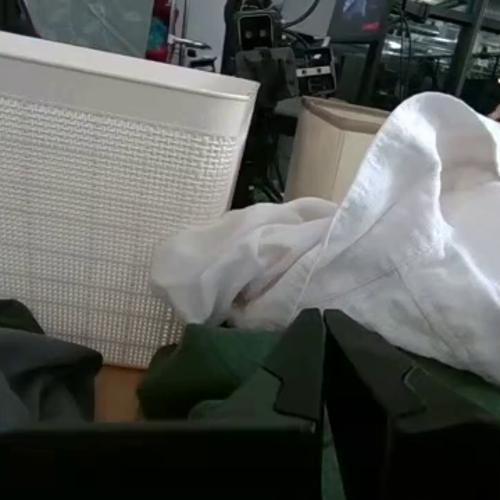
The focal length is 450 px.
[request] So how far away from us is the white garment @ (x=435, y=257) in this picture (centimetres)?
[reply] 21.5
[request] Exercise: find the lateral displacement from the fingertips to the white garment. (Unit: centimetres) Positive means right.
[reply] 6.5
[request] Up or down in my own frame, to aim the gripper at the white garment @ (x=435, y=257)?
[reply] down
